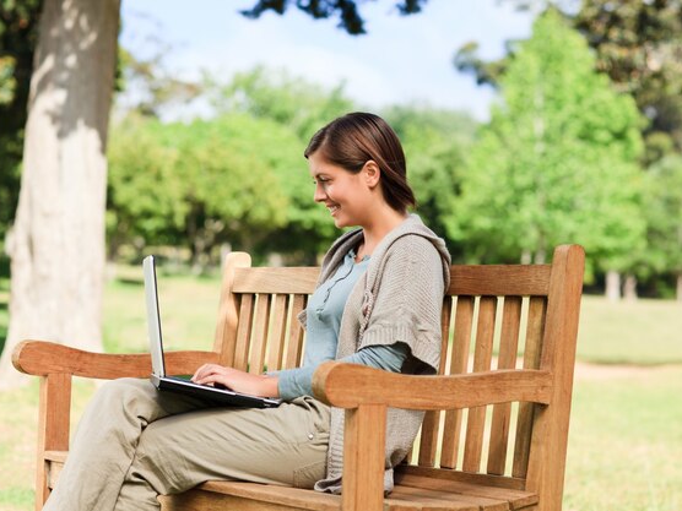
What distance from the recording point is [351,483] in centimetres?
252

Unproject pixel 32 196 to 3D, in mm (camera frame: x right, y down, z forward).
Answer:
(-2750, -525, 9193)

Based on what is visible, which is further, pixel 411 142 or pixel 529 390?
pixel 411 142

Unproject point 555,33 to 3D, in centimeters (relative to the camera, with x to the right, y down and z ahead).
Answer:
(702, -729, 3411)

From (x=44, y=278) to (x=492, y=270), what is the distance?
6.70m

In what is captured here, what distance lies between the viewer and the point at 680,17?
51.0ft

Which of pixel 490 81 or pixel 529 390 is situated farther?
pixel 490 81

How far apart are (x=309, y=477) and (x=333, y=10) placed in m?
5.74

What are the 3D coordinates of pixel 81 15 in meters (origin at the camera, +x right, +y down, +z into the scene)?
(-2.25, -2.09, 8.97)

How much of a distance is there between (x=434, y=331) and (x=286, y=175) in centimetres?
4736

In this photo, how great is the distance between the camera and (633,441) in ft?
30.1

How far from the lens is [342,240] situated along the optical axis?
353 centimetres

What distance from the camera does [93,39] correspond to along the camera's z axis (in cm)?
901

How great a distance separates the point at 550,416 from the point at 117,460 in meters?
1.28

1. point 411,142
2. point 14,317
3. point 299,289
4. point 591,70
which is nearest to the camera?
point 299,289

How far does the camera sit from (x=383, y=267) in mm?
3096

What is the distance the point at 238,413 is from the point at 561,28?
1311 inches

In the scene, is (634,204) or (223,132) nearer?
(634,204)

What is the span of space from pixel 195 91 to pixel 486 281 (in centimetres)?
5032

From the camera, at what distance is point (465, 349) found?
11.2ft

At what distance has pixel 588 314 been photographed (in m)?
34.3

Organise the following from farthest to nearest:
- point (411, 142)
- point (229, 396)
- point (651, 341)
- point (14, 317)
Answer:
point (411, 142) > point (651, 341) > point (14, 317) > point (229, 396)

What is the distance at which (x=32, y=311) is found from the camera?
929 centimetres
